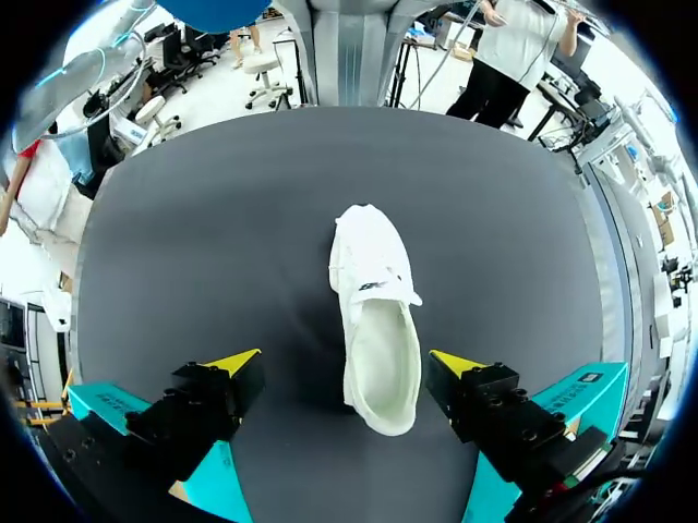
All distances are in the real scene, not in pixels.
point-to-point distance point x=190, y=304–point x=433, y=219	43.2 centimeters
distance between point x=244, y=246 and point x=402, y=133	38.7 centimeters
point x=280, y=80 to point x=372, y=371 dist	242.5 centimeters
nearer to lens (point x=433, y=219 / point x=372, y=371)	Point x=372, y=371
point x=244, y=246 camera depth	34.3 centimeters
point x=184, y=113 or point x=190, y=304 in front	Point x=190, y=304
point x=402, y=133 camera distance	42.1 centimeters
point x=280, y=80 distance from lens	158.8 centimeters
